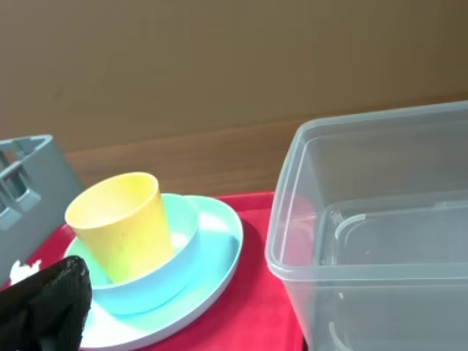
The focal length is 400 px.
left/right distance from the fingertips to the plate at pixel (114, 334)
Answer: Left 0.129 m
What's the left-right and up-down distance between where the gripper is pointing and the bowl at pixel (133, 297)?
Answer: Left 0.114 m, down 0.169 m
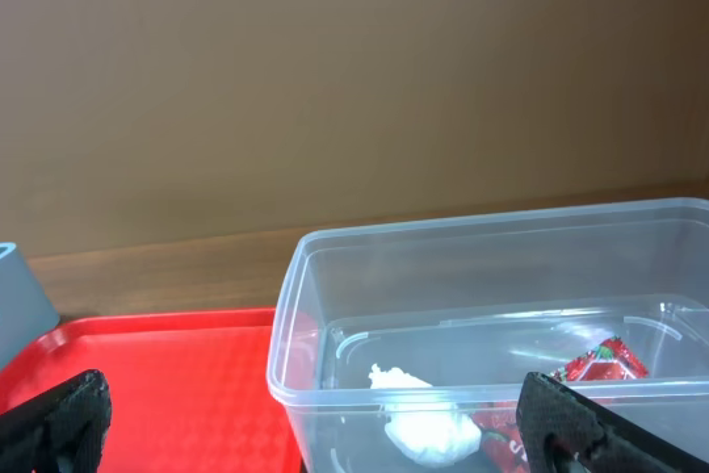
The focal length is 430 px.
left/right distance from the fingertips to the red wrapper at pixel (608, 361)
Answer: Right 0.205 m
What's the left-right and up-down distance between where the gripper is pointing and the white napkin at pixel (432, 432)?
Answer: Right 0.067 m, down 0.132 m
